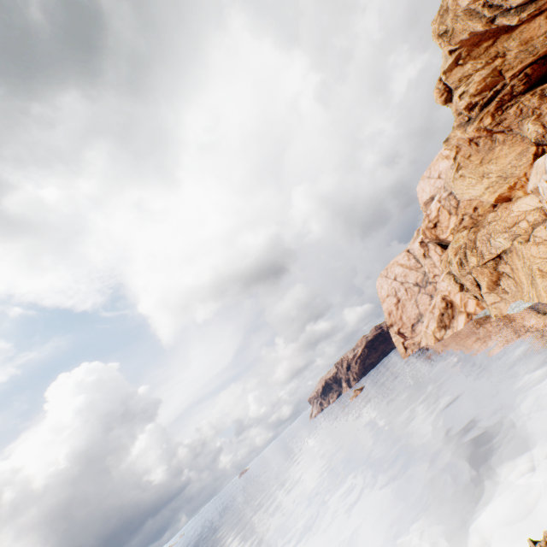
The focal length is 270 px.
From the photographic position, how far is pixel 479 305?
62.2 meters

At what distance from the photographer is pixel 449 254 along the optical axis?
195 ft

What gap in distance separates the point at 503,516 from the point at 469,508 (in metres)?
2.88

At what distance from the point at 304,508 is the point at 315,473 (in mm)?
14974

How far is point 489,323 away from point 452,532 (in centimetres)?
4359

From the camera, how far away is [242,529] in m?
68.7

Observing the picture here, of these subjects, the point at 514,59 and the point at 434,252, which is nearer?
the point at 514,59

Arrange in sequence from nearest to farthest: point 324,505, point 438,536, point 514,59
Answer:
point 438,536 → point 514,59 → point 324,505

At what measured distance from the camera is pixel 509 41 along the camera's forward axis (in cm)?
3103

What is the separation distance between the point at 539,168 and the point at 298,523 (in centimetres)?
6189

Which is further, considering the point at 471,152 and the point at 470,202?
the point at 470,202

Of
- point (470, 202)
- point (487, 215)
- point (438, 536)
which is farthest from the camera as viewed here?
point (470, 202)

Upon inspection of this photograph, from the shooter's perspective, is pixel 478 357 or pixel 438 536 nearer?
pixel 438 536

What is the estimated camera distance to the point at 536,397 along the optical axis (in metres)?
22.7

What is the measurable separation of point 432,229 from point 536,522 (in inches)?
2857

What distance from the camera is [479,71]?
3572 cm

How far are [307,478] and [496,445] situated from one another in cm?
5119

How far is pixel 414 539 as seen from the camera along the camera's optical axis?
2006 centimetres

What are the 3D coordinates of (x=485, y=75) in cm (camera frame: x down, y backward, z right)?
(-2564, -3544, 2752)

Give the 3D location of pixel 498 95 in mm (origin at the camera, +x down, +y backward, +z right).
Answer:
(-24108, -37000, 30467)

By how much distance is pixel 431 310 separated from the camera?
253ft

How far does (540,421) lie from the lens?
1998cm

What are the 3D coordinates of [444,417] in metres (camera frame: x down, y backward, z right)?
(17.29, -32.84, 20.48)
